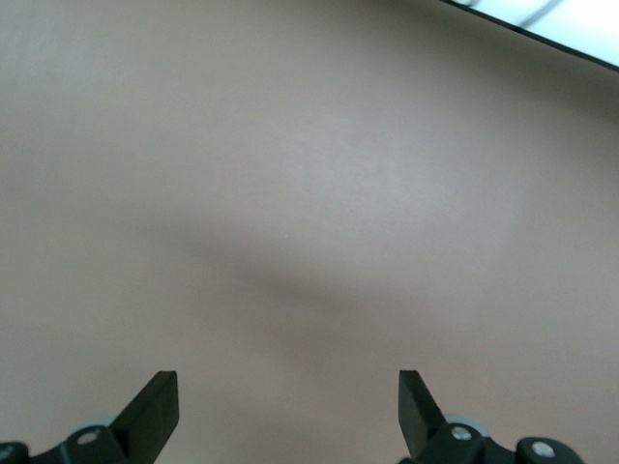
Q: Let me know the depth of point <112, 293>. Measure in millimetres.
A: It's about 531 millimetres away.
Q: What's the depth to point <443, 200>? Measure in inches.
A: 20 inches from the camera.
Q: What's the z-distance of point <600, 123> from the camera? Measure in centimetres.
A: Roughly 48 centimetres.
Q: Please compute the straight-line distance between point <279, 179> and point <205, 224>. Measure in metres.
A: 0.12 metres or so.
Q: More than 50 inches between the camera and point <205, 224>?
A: no
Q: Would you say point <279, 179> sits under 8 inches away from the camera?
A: no
